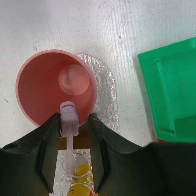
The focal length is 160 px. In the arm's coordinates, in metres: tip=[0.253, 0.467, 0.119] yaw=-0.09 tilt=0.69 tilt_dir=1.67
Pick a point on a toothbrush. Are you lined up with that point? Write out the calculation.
Toothbrush: pixel (69, 122)
Spot straight below the gripper: (73, 117)
Error right in the image ≈ -0.001 m
Error up in the image ≈ 0.000 m
Image right, in the arm's axes = (cos(yaw), sin(yaw)) = (cos(-0.09), sin(-0.09)) = (0.996, -0.090)
Image up, in the arm's axes = (-sin(yaw), cos(yaw)) = (0.090, 0.996)
Move = error right × image right + error up × image up = -0.001 × (0.996, -0.090) + 0.000 × (0.090, 0.996) = (-0.001, 0.000) m
Target = tip + move = (0.253, 0.467) + (-0.001, 0.000) = (0.252, 0.467) m
Distance to move = √((-0.001)² + 0.000²) = 0.001 m
Lined up (within 0.02 m)? 0.001 < 0.02, so yes
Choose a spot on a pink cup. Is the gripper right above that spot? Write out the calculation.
Pink cup: pixel (36, 81)
Spot straight below the gripper: (73, 117)
Error right in the image ≈ -0.048 m
Error up in the image ≈ 0.029 m
Image right, in the arm's axes = (cos(yaw), sin(yaw)) = (cos(-0.09), sin(-0.09)) = (0.996, -0.090)
Image up, in the arm's axes = (-sin(yaw), cos(yaw)) = (0.090, 0.996)
Move = error right × image right + error up × image up = -0.048 × (0.996, -0.090) + 0.029 × (0.090, 0.996) = (-0.045, 0.033) m
Target = tip + move = (0.253, 0.467) + (-0.045, 0.033) = (0.208, 0.500) m
Distance to move = √((-0.045)² + 0.033²) = 0.056 m
Lined up (within 0.02 m)? 0.056 ≥ 0.02, so no
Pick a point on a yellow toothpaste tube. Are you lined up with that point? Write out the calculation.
Yellow toothpaste tube: pixel (81, 171)
Spot straight below the gripper: (73, 117)
Error right in the image ≈ 0.000 m
Error up in the image ≈ -0.107 m
Image right, in the arm's axes = (cos(yaw), sin(yaw)) = (cos(-0.09), sin(-0.09)) = (0.996, -0.090)
Image up, in the arm's axes = (-sin(yaw), cos(yaw)) = (0.090, 0.996)
Move = error right × image right + error up × image up = 0.000 × (0.996, -0.090) + (-0.107) × (0.090, 0.996) = (-0.010, -0.107) m
Target = tip + move = (0.253, 0.467) + (-0.010, -0.107) = (0.243, 0.360) m
Distance to move = √((-0.010)² + (-0.107)²) = 0.107 m
Lined up (within 0.02 m)? 0.107 ≥ 0.02, so no
